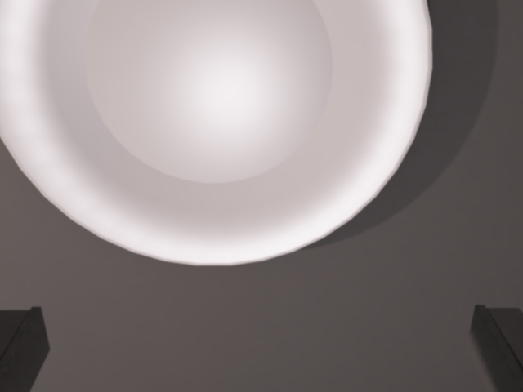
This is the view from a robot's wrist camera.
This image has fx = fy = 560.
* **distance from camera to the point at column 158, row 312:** 0.449 meters.
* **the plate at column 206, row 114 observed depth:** 0.363 meters.
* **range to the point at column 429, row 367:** 0.489 meters.
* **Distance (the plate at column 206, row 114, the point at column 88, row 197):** 0.097 meters.
